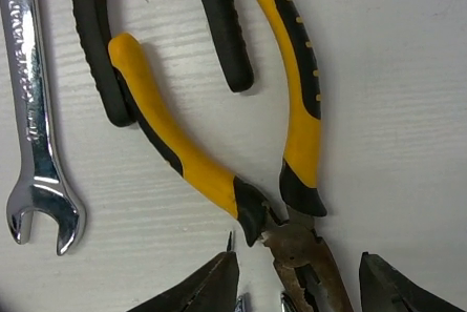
Query: Would the NumPy slice img[:, img.shape[1] // 2:] include the silver wrench seen at (42, 189)?
Result: no
Query: If the gripper swept sideways toward the silver wrench seen at (42, 189), which of its sides, right or left, would the gripper reach last, as seen from the camera?
Result: left
Query: Sweeping your gaze up the frame from its lower edge, which would you notice first, the silver wrench seen at (42, 189) or the yellow-handled pliers seen at (303, 257)?
Result: the yellow-handled pliers
